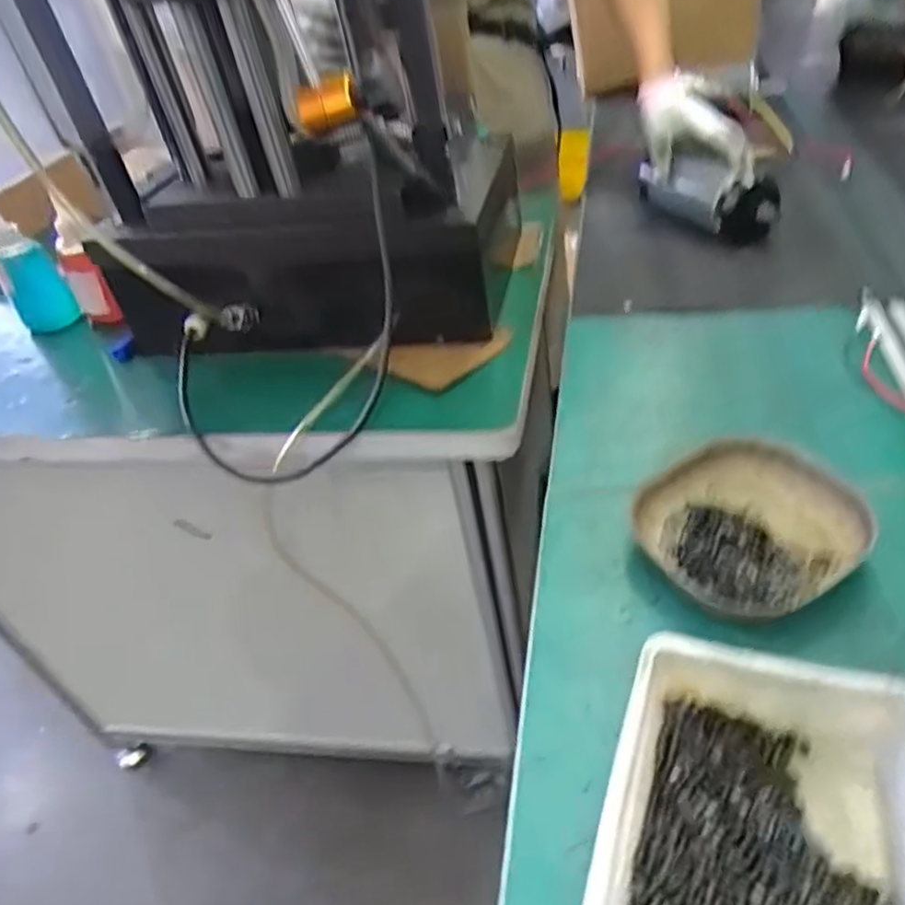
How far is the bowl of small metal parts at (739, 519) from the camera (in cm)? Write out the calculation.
Edge pixels: (631, 530), (878, 530)
Actual size ~ 17.5 cm
Size in pixels = 878 - 631 = 247 px
Focal length ~ 710 px
Depth = focal length * actual size / size in pixels = 710 * 17.5 / 247 = 50.3 cm
